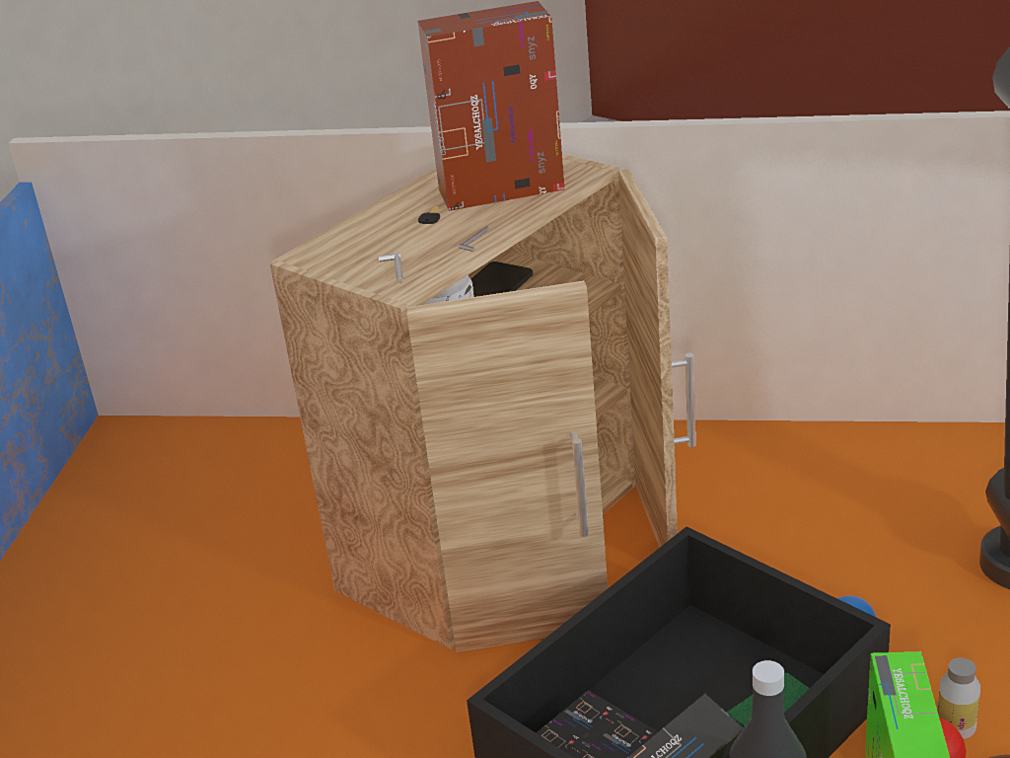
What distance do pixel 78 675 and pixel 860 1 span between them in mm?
3442

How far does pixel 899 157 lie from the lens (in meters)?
2.028

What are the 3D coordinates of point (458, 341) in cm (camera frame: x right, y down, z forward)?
(-5.3, -4.2, 166.6)

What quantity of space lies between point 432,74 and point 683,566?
2.286 ft

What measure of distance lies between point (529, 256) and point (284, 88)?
226.0 cm

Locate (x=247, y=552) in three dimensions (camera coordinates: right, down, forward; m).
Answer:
(-0.374, 0.251, 2.131)

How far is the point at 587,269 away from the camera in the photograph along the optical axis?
2021mm

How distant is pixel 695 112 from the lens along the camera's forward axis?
5.111m

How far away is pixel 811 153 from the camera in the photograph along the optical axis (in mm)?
2044

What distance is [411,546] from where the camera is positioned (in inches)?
73.30

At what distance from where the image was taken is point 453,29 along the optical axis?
1743mm

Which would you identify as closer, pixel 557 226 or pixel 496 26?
pixel 496 26

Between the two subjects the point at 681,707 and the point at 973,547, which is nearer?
the point at 681,707

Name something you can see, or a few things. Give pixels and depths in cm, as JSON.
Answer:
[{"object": "hex key", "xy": [396, 265], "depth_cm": 172.3}, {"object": "bottle", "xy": [960, 696], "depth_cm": 167.7}]

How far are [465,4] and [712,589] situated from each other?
315.9 cm

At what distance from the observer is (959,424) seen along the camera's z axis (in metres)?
2.237

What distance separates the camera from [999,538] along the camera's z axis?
1.938 m

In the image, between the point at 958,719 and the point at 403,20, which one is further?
the point at 403,20
